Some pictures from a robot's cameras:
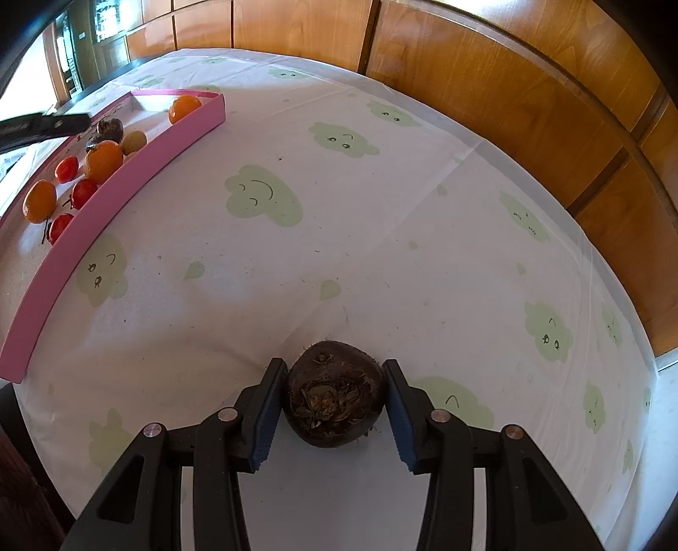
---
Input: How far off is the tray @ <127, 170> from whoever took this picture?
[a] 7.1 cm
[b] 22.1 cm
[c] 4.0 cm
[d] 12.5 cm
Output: [d]
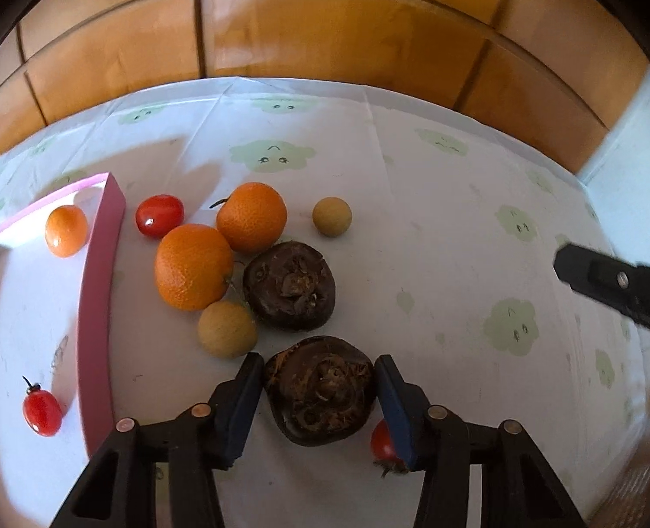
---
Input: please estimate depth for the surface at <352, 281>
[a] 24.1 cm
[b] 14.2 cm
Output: [b]
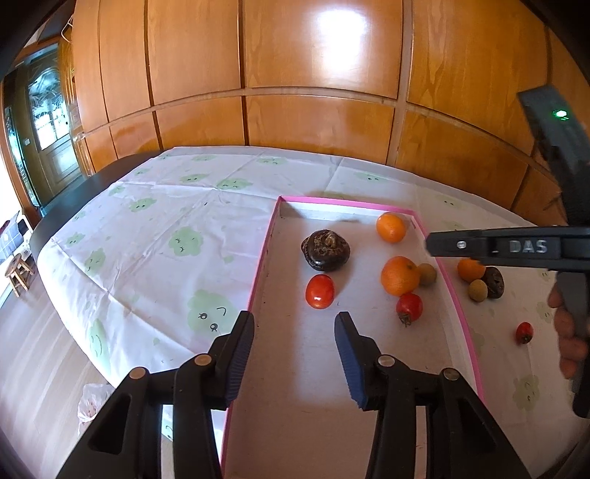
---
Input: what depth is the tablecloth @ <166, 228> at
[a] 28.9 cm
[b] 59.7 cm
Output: [a]
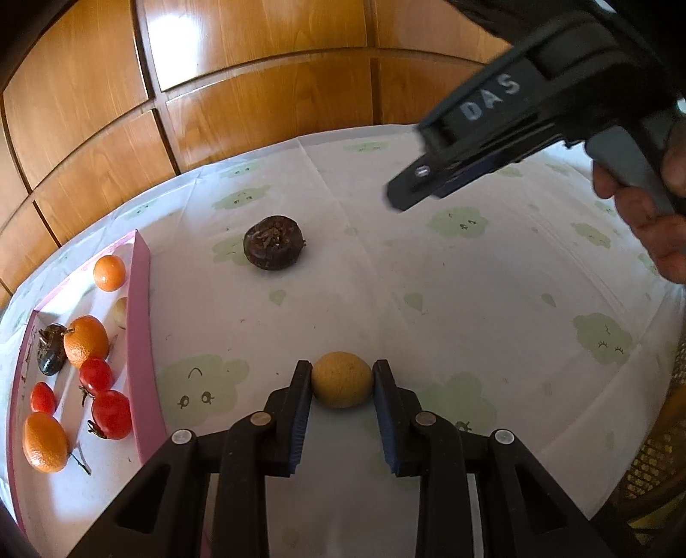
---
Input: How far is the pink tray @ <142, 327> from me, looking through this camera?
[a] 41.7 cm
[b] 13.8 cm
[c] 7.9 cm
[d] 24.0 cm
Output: [b]
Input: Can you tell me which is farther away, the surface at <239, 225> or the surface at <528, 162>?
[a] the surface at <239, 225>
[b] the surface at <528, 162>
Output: [b]
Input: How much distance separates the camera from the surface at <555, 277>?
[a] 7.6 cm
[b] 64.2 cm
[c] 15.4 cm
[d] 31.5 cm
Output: [c]
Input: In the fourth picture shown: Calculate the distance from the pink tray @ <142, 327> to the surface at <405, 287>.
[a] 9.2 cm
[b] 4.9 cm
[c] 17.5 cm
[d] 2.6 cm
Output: [c]
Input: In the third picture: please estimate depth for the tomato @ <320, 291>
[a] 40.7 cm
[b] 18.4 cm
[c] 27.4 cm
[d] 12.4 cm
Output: [b]
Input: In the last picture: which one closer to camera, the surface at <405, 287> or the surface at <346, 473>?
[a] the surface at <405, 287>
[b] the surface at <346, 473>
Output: [b]
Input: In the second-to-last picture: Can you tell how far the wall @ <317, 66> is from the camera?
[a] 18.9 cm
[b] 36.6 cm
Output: [b]
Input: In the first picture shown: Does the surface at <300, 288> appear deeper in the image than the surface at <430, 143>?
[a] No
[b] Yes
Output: [a]
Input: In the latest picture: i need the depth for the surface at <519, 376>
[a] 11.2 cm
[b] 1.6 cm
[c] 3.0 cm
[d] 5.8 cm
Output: [a]
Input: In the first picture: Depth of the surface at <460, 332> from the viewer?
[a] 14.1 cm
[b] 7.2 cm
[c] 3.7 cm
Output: [a]
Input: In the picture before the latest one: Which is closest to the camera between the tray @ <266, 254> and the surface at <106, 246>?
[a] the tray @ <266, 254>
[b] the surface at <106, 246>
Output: [a]
